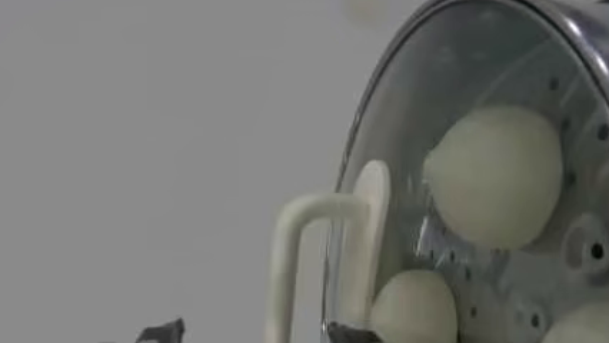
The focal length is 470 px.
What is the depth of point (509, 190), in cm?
23.6
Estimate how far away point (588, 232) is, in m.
0.22
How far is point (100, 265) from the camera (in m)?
0.58
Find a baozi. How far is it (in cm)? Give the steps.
Pixel: (493, 175)
Edge pixels: (458, 233), (538, 113)
Apparent size = √((538 − 458)² + (233 − 113)²) = 144 px
Actual size ≈ 7.4 cm
Distance = focal length × actual size ÷ apparent size = 470 × 7.4 ÷ 144 = 24.2 cm
